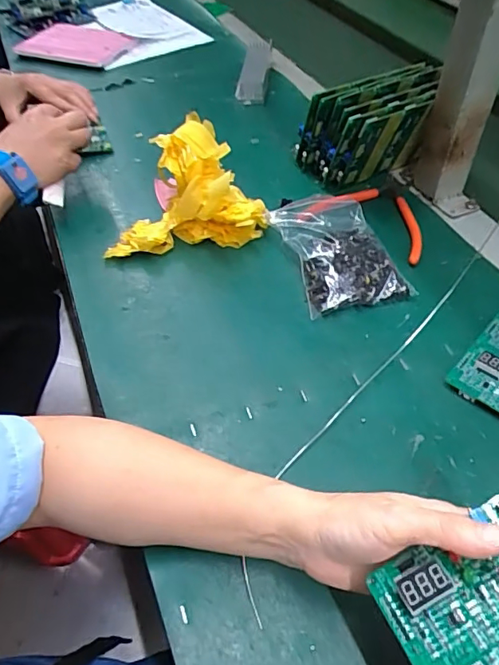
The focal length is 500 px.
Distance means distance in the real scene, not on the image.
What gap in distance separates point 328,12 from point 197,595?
1.13m

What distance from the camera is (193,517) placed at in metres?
0.29

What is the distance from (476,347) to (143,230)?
336 millimetres

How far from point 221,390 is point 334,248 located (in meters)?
0.18

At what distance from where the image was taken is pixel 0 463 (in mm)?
288

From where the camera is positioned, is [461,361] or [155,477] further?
[461,361]

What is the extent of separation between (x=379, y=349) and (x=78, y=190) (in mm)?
401

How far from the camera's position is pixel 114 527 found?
12.21 inches

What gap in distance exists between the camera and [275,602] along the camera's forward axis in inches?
12.10

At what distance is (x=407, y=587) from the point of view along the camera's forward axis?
233 millimetres

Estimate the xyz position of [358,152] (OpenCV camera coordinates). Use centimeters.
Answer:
(11.6, -19.2, 53.3)

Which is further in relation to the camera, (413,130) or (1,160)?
(413,130)

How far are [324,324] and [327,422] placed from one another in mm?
98

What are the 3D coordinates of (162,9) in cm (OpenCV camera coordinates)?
(-16.3, -60.3, 92.8)

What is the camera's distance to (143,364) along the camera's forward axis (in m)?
0.42

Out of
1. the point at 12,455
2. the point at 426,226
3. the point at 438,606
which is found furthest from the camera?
the point at 426,226

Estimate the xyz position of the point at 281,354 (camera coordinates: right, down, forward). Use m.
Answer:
(0.028, 0.019, 0.430)

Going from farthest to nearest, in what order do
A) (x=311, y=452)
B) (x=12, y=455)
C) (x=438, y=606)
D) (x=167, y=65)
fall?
1. (x=167, y=65)
2. (x=311, y=452)
3. (x=12, y=455)
4. (x=438, y=606)

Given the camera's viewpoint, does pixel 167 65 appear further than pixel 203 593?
Yes

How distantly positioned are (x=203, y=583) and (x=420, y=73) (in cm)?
54.6

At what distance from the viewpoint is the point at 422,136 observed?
21.82 inches

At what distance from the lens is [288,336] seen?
444 millimetres

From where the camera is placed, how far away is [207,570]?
12.54 inches
